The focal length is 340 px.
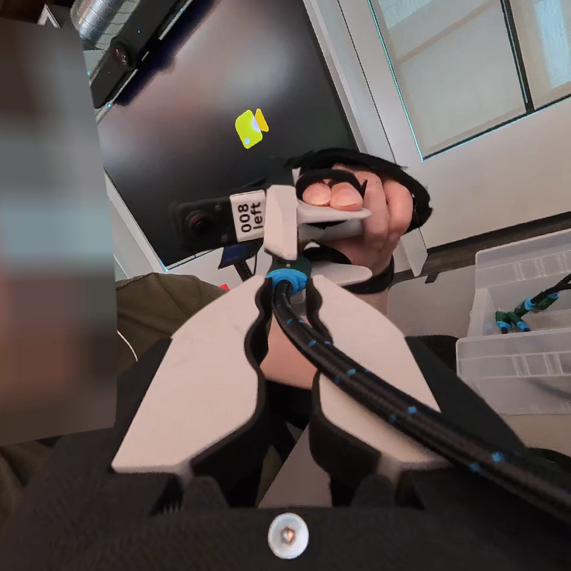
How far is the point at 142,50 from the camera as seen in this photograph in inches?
64.56

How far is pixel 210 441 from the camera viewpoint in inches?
2.62

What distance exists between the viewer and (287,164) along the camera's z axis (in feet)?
0.713

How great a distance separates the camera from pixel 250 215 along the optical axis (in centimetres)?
29.1

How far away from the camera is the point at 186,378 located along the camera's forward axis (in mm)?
82

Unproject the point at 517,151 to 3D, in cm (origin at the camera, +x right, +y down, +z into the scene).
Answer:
(156.9, -89.4, 229.8)

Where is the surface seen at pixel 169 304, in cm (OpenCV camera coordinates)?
(-15.7, 2.8, 46.5)

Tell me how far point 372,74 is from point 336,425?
118.61 inches

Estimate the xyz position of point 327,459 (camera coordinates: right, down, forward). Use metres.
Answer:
(0.009, 0.038, 0.071)

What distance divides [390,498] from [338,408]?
0.021m

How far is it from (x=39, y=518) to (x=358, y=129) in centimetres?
269.4

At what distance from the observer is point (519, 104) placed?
2.250m

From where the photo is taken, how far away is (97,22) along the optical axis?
2.702 meters

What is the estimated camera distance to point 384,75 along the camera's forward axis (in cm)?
252.7

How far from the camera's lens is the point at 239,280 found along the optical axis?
306.4 cm
